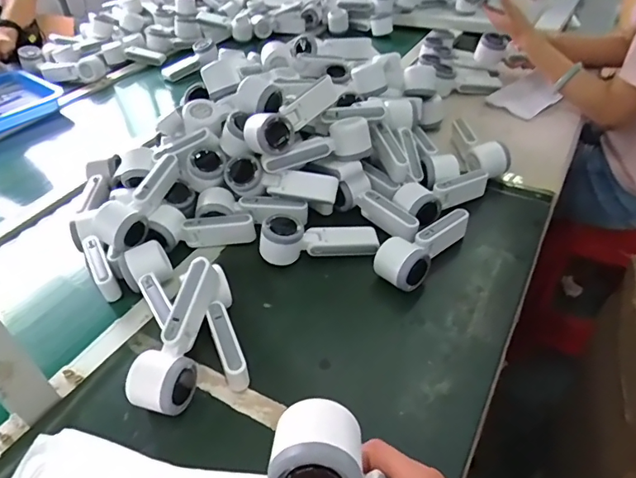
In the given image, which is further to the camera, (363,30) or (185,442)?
(363,30)

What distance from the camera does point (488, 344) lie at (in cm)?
55.8

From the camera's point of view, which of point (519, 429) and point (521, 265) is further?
point (519, 429)

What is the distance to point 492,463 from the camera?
124.0 cm

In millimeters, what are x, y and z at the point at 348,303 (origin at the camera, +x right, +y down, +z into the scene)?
(40, 84, 625)

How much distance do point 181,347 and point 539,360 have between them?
3.736 ft

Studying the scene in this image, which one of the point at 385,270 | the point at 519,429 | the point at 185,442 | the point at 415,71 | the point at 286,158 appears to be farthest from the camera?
the point at 519,429

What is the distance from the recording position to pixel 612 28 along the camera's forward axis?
145.2cm

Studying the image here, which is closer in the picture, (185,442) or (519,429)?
(185,442)

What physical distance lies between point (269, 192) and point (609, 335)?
3.040 ft

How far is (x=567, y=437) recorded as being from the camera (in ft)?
3.92

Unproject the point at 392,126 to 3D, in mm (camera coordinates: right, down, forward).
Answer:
(124, -187, 789)

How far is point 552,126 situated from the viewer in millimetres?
904

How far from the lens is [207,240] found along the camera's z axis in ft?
2.29

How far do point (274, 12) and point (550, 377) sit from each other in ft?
4.37

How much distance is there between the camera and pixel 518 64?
99.7 centimetres

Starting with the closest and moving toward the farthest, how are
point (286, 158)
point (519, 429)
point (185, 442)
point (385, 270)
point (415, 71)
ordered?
point (185, 442), point (385, 270), point (286, 158), point (415, 71), point (519, 429)

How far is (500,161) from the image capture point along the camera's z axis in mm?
773

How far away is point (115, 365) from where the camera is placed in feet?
1.83

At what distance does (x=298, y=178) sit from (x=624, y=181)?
2.263 ft

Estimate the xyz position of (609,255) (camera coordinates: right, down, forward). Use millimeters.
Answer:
(648, 38, 1058)

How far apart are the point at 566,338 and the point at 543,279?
0.19 m

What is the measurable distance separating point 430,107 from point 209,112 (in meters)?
0.43
